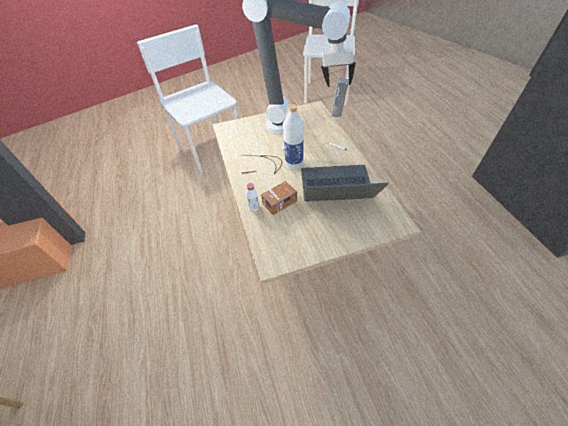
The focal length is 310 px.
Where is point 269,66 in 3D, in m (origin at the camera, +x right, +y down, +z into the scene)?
(-0.067, -0.667, 1.391)

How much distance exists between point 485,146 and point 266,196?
2111 millimetres

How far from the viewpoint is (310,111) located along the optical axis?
5.797 ft

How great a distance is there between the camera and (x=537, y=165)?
1.763m

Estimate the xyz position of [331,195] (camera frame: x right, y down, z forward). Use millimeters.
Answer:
(195, -71, 1257)

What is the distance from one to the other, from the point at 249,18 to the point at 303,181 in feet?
2.295

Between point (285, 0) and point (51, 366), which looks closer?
point (285, 0)

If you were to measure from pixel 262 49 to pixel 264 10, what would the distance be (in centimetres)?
15.8

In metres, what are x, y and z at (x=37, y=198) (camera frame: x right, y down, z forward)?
(-1.343, -0.080, 1.670)

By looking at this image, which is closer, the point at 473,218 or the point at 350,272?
the point at 350,272

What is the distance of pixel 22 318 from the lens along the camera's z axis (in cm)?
169.3

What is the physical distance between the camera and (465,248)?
6.124 feet

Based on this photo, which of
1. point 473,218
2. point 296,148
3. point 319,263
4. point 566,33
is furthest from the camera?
point 473,218

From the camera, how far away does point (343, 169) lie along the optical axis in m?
1.428

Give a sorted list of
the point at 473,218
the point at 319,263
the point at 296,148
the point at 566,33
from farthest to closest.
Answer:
the point at 473,218
the point at 566,33
the point at 296,148
the point at 319,263

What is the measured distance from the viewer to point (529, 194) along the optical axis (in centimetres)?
185.6

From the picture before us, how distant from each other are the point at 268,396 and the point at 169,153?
1975 millimetres

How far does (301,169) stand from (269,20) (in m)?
0.636

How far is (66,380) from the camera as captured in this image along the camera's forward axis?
4.872 feet

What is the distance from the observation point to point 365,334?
1.568 metres

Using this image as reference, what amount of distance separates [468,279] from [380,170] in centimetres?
96.3

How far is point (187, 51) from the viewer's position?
2.136 m
